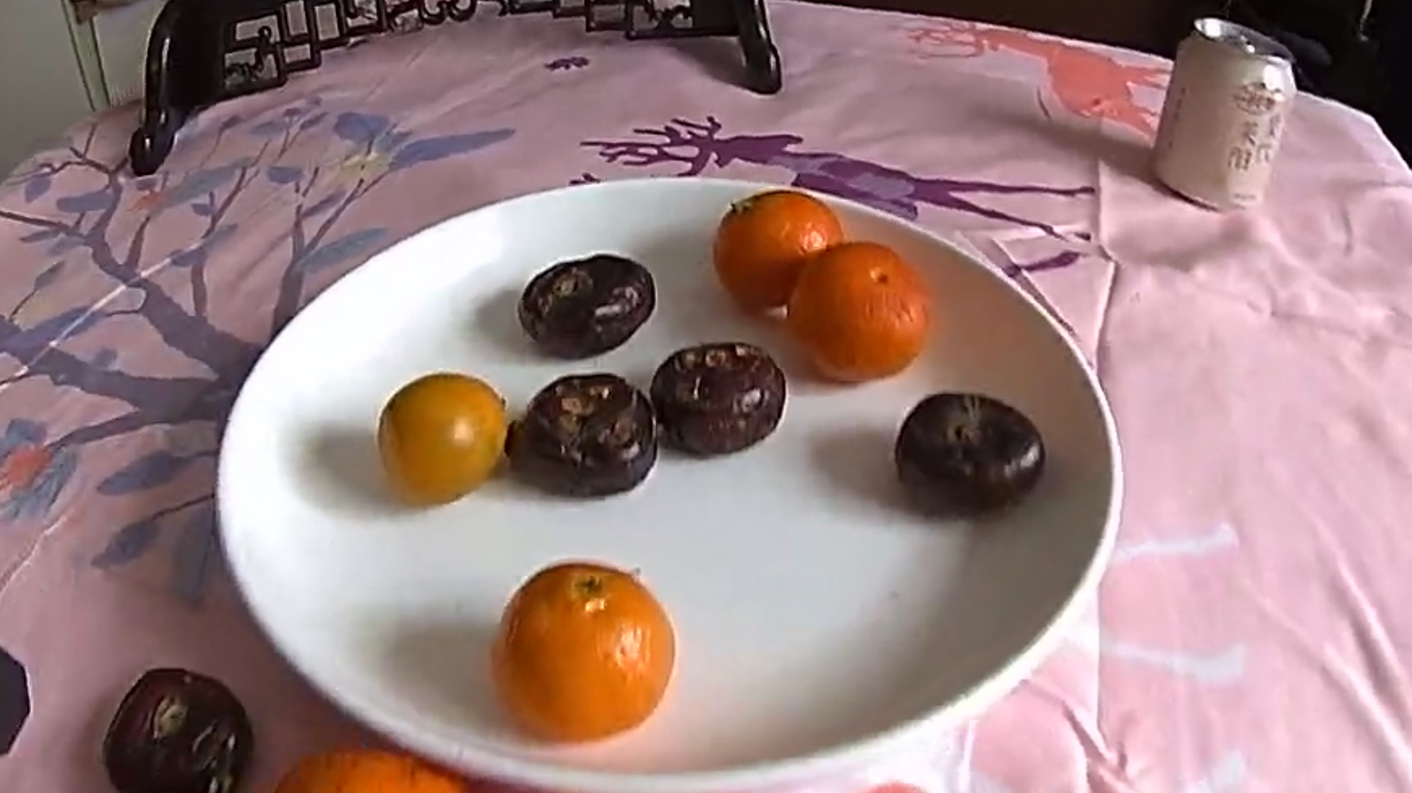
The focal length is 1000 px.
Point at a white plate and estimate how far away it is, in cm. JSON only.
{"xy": [846, 623], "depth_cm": 25.6}
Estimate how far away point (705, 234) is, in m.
0.359
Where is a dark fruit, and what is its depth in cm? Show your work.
Position in the image: (719, 396)
Opposite edges: (651, 398), (786, 398)
Size in the image = 786 − 651 = 135 px
Physical size ≈ 3.9 cm
Distance = focal length × physical size / size in the image = 1000 × 3.9 / 135 = 28.9 cm
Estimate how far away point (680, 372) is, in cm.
29.0
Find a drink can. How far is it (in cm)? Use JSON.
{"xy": [1224, 119], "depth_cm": 42.3}
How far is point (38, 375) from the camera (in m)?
0.332
